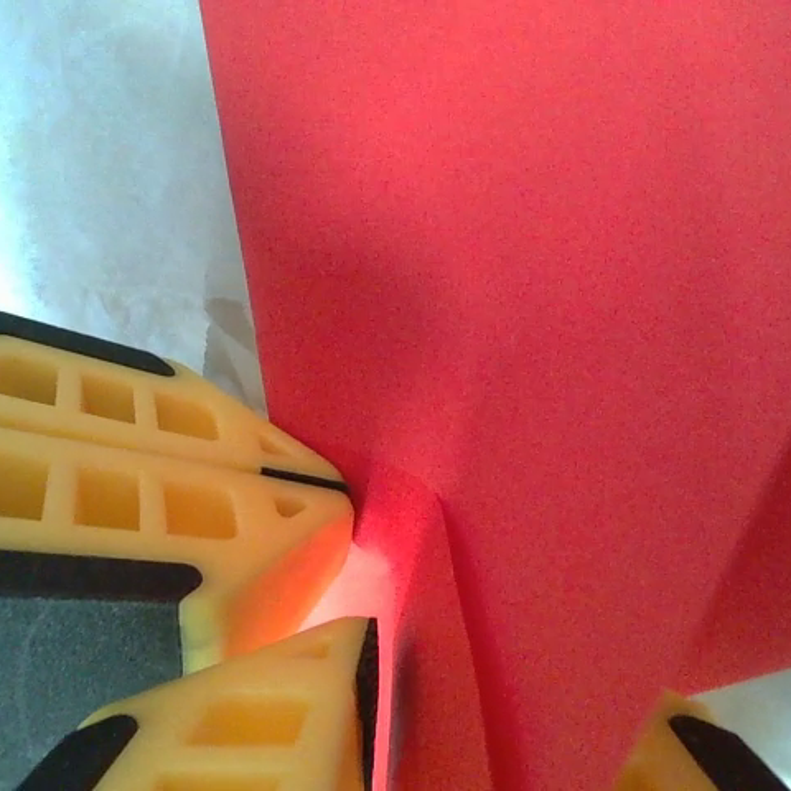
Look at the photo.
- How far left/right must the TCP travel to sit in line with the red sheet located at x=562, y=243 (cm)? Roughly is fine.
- 2 centimetres to the right
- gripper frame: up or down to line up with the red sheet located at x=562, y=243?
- up
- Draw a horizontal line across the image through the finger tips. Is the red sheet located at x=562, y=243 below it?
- no
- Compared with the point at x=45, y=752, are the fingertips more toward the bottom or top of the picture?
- top
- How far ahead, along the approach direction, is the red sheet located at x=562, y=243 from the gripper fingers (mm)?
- 5 millimetres
